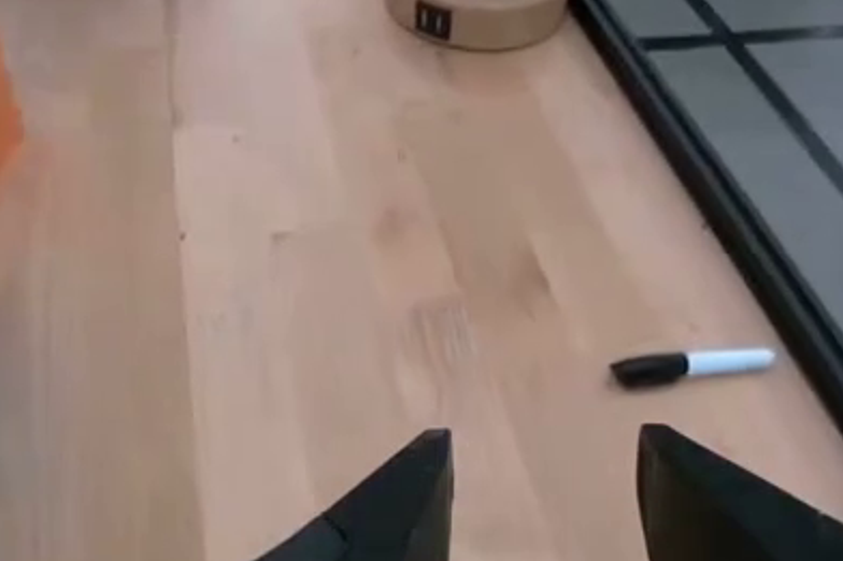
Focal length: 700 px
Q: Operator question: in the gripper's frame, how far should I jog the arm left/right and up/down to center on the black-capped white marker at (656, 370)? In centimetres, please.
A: right: 8.0 and down: 8.2
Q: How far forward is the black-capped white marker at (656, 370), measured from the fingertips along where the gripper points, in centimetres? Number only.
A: 21.9
